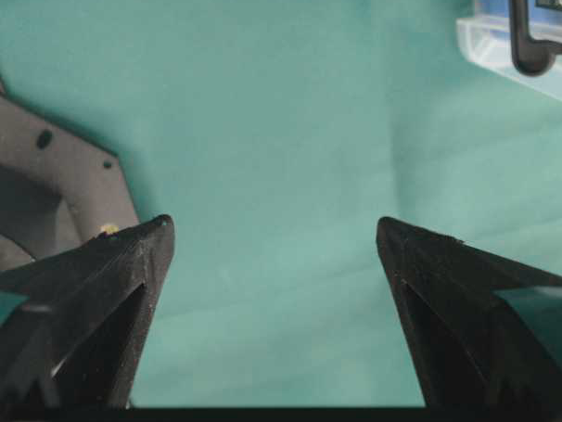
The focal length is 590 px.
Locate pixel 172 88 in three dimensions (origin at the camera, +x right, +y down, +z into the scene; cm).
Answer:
(-6.9, -7.8, 37.7)

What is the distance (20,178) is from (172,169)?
97 millimetres

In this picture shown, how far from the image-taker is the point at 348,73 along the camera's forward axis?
15.44 inches

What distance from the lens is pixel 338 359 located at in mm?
490

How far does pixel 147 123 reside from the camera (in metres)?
0.383

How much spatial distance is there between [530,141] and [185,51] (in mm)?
257

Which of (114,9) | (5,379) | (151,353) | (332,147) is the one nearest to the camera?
(5,379)

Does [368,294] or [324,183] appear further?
[368,294]

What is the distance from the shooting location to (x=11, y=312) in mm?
93

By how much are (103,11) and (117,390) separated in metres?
0.284

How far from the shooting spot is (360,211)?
436 millimetres

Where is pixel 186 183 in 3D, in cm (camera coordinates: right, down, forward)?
(-6.5, -1.9, 40.4)

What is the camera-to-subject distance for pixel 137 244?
134 millimetres

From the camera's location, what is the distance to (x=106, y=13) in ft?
1.155

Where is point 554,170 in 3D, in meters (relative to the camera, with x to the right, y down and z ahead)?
(0.207, -0.031, 0.450)

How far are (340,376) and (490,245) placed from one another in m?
0.163

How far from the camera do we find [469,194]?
446mm

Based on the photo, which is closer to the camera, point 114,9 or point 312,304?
point 114,9

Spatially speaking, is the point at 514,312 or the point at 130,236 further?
the point at 130,236

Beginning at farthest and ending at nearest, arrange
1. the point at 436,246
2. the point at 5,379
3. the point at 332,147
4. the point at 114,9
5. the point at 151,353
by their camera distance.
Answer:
the point at 151,353
the point at 332,147
the point at 114,9
the point at 436,246
the point at 5,379

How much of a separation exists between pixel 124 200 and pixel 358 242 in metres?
0.175

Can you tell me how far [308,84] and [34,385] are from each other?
1.066ft

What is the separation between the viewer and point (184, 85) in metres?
0.377
